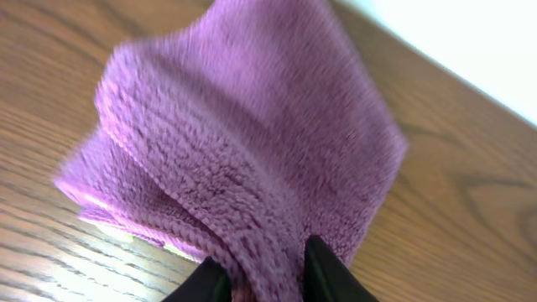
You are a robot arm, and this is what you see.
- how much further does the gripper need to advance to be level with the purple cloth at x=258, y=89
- The purple cloth at x=258, y=89 is 153 mm ahead.
